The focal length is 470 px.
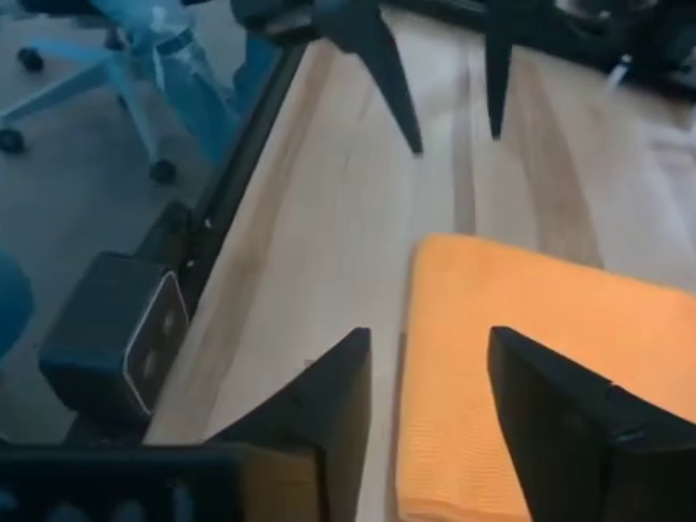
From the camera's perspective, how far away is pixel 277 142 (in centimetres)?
30.8

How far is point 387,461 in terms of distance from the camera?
197mm

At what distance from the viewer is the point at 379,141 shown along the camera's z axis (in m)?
0.334

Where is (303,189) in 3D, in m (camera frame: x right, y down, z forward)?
(-0.026, -0.043, 0.288)

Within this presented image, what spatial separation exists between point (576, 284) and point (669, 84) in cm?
35.8

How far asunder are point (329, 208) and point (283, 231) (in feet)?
0.114

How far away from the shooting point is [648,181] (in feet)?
1.270

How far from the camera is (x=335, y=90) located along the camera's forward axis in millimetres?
361

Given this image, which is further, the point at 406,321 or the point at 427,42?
the point at 427,42

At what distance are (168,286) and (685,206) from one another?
409mm

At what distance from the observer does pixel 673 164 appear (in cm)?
41.7

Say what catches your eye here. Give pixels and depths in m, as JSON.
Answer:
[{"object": "towel", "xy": [599, 328], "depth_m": 0.269}]

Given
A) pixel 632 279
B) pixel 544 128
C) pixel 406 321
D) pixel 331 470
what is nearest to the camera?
pixel 331 470

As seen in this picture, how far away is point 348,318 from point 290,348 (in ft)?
0.111

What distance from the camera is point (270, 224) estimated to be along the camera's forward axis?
0.868ft

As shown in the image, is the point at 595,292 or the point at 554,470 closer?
the point at 554,470

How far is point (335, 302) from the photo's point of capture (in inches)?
9.52

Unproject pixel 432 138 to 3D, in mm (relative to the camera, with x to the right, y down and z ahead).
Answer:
(65, -93, 352)
